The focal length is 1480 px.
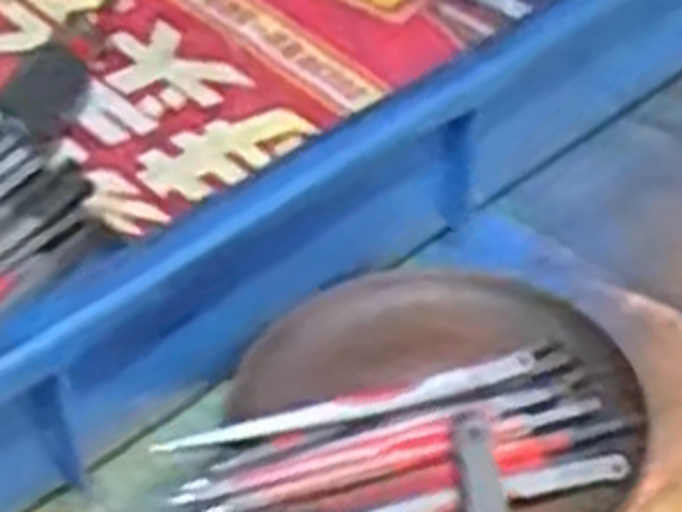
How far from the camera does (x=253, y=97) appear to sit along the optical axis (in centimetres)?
53.2

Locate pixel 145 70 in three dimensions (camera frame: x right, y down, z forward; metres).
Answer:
(-0.069, -0.067, 0.543)

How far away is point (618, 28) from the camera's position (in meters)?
0.475

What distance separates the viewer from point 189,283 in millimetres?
388

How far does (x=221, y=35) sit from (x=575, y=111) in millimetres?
140

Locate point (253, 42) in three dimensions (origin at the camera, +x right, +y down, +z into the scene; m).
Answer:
(-0.032, -0.079, 0.554)

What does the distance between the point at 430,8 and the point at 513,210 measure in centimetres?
10.3

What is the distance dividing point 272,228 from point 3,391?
0.080m

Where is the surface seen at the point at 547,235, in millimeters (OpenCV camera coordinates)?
(70, -7, 498)

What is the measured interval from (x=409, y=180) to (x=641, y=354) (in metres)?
0.089

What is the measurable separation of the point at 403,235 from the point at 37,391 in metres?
0.143

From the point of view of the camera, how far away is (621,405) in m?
0.410

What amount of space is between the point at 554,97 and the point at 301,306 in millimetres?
108

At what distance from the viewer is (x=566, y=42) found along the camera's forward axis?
45.4 centimetres

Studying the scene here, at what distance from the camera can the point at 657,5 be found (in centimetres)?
48.4

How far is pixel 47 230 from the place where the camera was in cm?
42.8

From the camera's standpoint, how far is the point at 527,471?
1.293 ft

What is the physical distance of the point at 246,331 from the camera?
17.39 inches
